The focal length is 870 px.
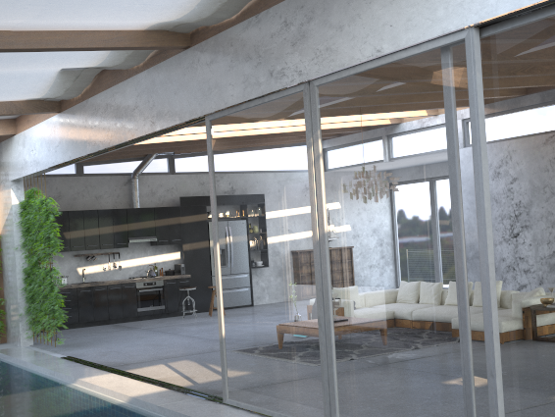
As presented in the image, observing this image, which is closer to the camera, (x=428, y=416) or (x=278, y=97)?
(x=428, y=416)

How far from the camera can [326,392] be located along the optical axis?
670 cm

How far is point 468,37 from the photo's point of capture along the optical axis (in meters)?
5.20

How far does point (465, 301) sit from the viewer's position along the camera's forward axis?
5.32 m

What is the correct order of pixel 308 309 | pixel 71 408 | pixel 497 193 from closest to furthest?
pixel 497 193 → pixel 308 309 → pixel 71 408

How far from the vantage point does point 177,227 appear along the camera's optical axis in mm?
18565

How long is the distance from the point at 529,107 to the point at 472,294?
3.90 ft

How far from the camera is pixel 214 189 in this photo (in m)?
8.23

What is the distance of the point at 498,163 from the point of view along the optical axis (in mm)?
5146

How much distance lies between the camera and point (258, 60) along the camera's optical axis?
7.39m

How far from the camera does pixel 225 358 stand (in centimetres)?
819

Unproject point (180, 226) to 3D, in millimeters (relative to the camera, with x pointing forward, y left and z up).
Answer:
(18604, 2041, -377)

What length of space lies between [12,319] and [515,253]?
458 inches

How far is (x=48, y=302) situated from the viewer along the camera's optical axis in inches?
529

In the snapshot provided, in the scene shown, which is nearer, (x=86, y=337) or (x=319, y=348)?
(x=319, y=348)

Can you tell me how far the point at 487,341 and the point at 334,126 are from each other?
6.92ft

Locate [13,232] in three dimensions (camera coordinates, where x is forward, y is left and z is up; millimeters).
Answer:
(14658, 4359, -393)

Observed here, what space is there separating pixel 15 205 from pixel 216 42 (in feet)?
25.5

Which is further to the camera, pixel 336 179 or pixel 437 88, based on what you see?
pixel 336 179

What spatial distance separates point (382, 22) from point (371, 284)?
1822mm

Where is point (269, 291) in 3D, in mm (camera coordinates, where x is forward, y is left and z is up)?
(7419, 69, -711)

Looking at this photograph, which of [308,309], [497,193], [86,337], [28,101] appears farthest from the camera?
[86,337]

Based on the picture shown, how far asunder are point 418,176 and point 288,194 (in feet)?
5.40
